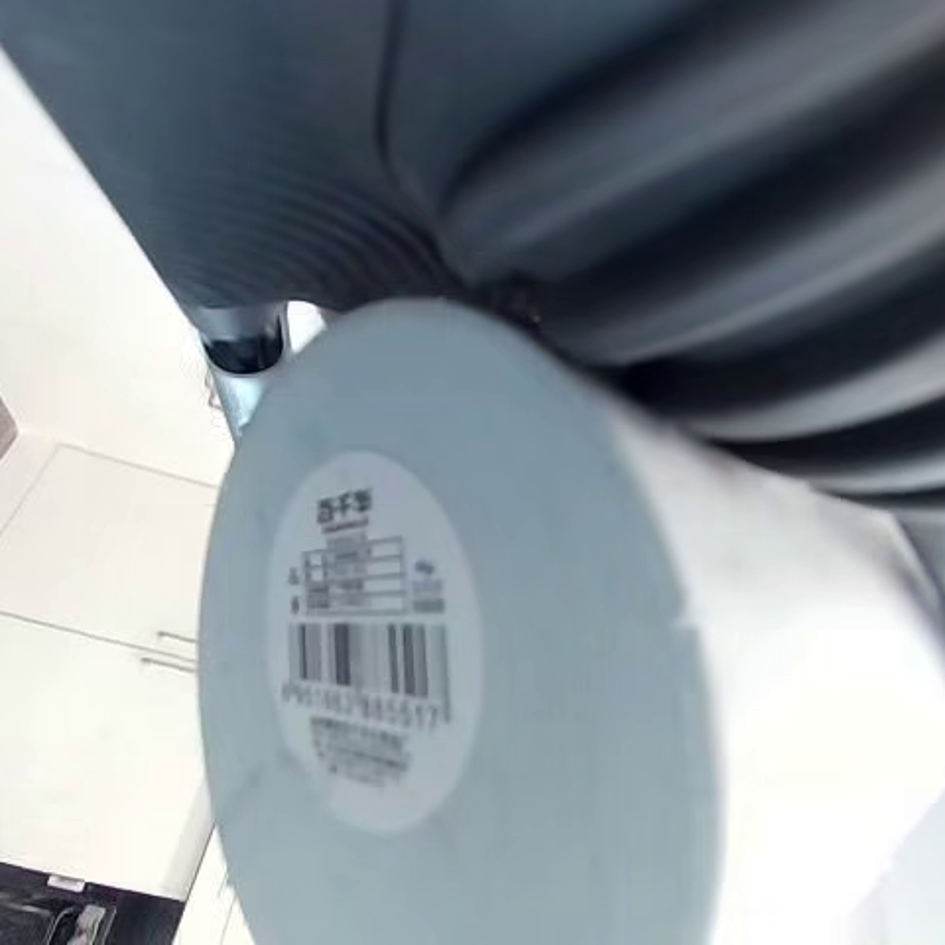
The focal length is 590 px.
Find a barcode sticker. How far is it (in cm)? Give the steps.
Position in the image: (363, 640)
Edges: (374, 451), (374, 829)
Size in pixels = 829 - 451 = 378 px
Physical size: about 4.7 cm
Depth = focal length * physical size / size in pixels = 590 * 4.7 / 378 = 7.3 cm
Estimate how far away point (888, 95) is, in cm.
4.6
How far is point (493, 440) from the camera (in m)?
0.07
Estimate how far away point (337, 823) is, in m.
0.08
